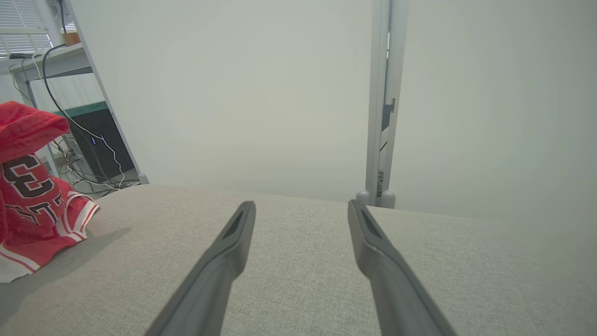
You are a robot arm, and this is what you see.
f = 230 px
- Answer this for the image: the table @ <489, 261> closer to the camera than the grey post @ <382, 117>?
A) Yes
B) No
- A) Yes
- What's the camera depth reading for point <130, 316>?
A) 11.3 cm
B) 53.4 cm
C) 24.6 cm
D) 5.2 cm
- C) 24.6 cm
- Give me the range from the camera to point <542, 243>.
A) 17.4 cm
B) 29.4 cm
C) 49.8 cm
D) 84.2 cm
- B) 29.4 cm
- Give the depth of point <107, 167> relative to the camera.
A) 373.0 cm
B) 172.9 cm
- B) 172.9 cm
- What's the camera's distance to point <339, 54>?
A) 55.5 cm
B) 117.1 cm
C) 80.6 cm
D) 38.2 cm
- A) 55.5 cm
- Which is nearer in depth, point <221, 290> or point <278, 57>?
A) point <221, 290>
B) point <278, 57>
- A) point <221, 290>
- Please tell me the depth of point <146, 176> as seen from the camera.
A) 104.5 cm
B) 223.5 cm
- A) 104.5 cm
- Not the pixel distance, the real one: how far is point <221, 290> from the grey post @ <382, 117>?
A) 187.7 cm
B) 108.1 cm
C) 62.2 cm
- C) 62.2 cm
